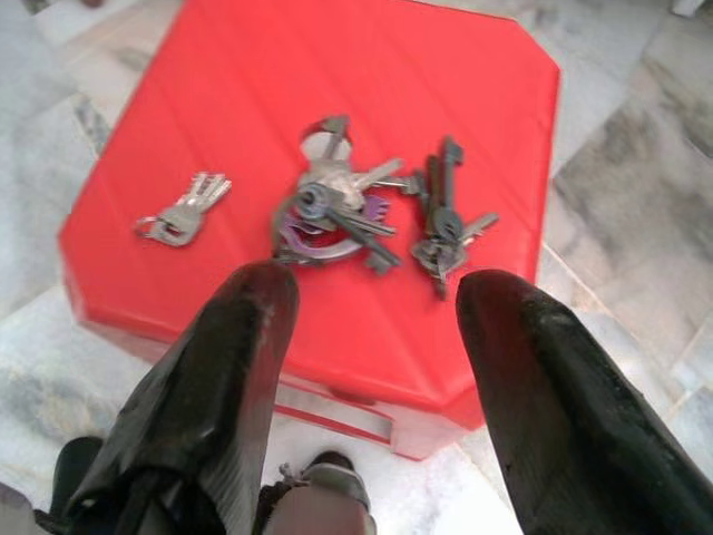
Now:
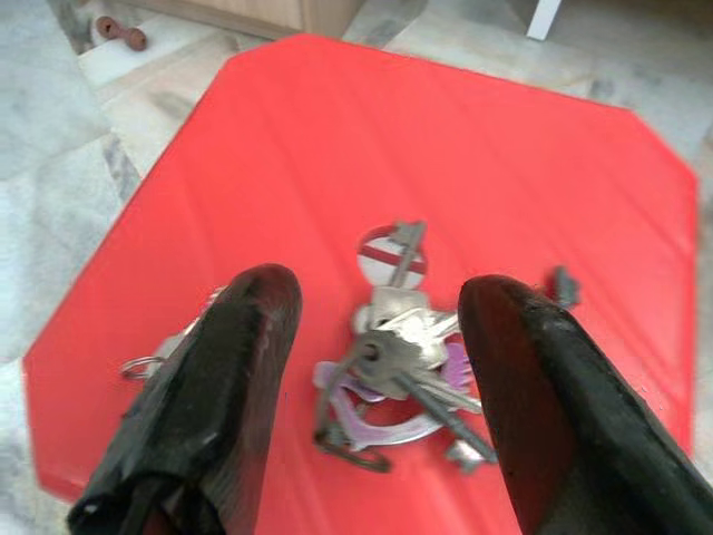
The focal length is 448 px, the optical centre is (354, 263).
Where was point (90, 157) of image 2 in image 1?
[62, 117]
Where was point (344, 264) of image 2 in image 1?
[290, 148]
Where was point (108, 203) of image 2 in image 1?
[85, 158]
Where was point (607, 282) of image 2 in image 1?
[484, 146]
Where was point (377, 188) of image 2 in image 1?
[311, 92]
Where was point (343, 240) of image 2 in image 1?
[289, 132]
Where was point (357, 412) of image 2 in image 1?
[301, 240]
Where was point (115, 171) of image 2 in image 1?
[88, 128]
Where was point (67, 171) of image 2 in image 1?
[41, 131]
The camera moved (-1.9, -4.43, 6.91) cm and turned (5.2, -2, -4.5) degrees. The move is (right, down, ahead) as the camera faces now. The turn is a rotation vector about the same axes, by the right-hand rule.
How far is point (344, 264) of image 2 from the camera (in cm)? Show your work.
Same point in image 1: (290, 148)
Lens distortion: small
Without the rotation = (290, 148) rotated by (-5.2, 2, 4.5) degrees = (314, 187)
Shift in y = 187 - 264 = -77 px
Pixels from centre = 187 - 263 = -76 px
Depth = (focal length * move down - pixels from centre * move ahead) / shift = (448 * (-4.43) - (-76) * 6.91) / (-77) = (-1984.64 - (-525.16)) / (-77) = -1459.48 / (-77) = 19.0 cm
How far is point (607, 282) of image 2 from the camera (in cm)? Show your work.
Same point in image 1: (484, 146)
Lens distortion: small
Without the rotation = (484, 146) rotated by (-5.2, 2, 4.5) degrees = (506, 198)
Shift in x = 506 - 607 = -101 px
Pixels from centre = 506 - 354 = 152 px
Depth = (focal length * move right - pixels from centre * move ahead) / shift = (448 * (-1.9) - 152 * 6.91) / (-101) = (-851.2 - 1050.32) / (-101) = -1901.52 / (-101) = 18.8 cm
